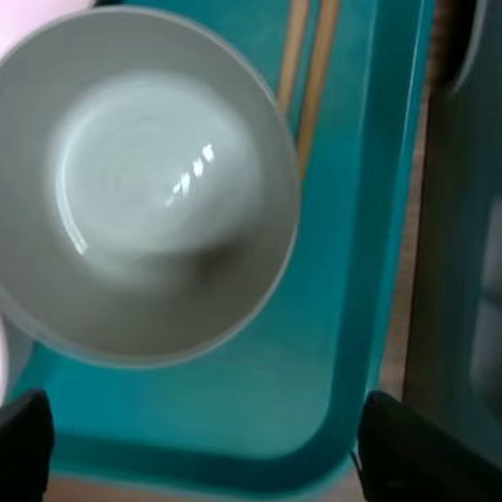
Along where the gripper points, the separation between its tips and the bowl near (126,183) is 11.9 centimetres.
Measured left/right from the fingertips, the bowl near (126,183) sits 3.4 centimetres left.
